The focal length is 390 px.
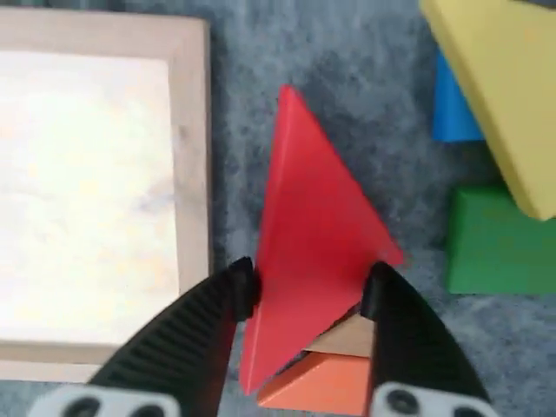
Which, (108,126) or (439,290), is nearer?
(108,126)

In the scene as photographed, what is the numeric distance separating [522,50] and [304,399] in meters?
0.129

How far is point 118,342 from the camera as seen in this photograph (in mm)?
146

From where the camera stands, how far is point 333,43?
0.347 ft

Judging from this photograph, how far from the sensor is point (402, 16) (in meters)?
0.103

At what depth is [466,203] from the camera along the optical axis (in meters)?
0.115

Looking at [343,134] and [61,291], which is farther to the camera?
[61,291]

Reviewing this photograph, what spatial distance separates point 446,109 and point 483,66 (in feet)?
0.049

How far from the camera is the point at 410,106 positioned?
0.112 m

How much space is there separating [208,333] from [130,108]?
6.6 centimetres

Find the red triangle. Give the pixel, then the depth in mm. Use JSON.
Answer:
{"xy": [313, 200], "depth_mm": 105}

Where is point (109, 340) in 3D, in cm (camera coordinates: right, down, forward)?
(-6.0, 5.0, 14.6)

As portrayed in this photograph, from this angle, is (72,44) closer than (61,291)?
Yes

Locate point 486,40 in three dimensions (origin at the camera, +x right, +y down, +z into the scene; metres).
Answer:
(0.048, -0.037, 0.089)

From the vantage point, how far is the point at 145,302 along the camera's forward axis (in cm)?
13.9

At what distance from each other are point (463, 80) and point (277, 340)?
0.297ft

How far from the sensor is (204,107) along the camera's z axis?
0.105 m

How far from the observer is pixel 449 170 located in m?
0.119
